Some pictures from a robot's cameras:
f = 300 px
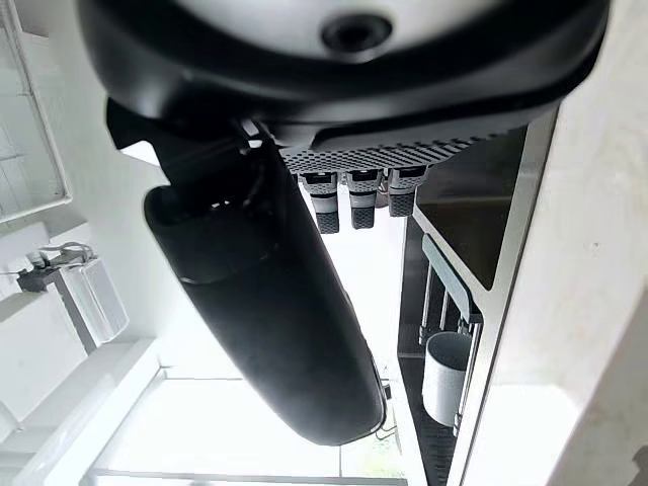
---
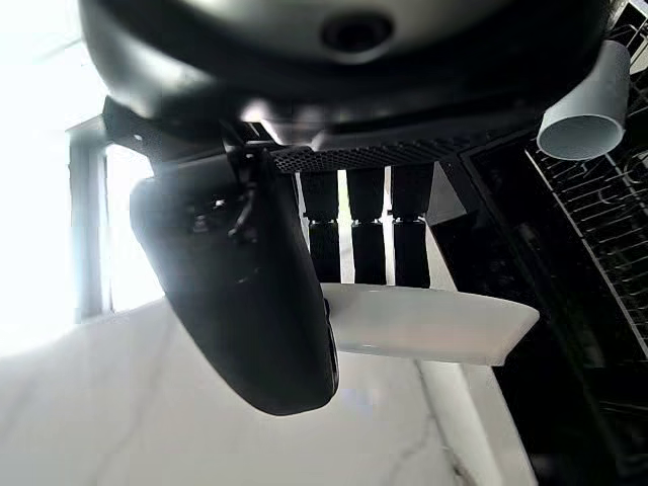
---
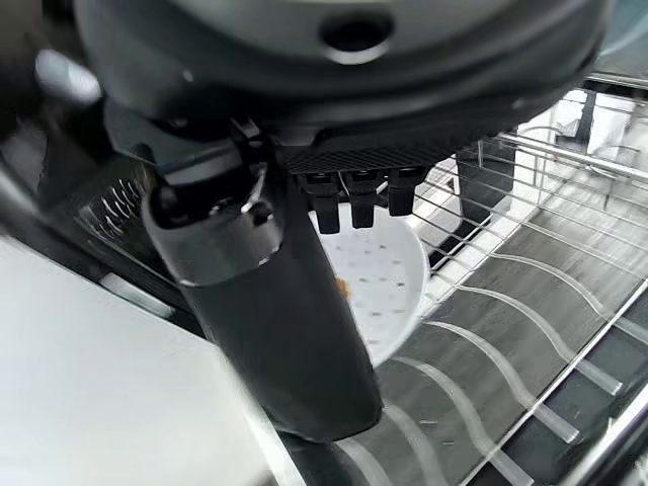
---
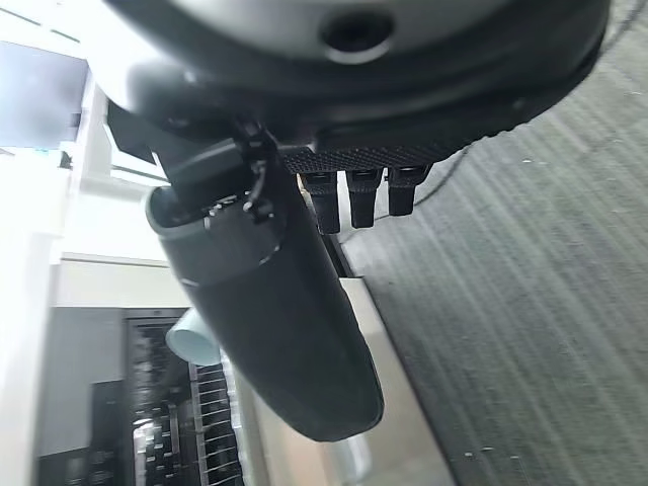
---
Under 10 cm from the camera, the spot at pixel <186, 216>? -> yes
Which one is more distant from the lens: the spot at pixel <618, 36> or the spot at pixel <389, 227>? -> the spot at pixel <389, 227>
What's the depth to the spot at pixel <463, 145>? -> 6.7 cm
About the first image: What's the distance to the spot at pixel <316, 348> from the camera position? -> 6.7 cm
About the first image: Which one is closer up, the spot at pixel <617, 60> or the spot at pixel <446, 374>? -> the spot at pixel <617, 60>
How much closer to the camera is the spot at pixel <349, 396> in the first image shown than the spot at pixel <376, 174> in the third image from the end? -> 5.1 cm
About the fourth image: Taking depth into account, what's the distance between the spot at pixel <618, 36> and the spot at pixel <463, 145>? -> 80.5 cm
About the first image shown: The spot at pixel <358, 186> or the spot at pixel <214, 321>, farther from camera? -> the spot at pixel <358, 186>
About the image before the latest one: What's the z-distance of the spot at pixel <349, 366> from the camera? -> 8.2 cm
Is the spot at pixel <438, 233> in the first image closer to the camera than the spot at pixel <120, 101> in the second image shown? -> no
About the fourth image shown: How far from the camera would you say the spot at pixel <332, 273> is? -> 7.4 cm
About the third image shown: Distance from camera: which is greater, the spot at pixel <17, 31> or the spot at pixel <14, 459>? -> the spot at pixel <14, 459>
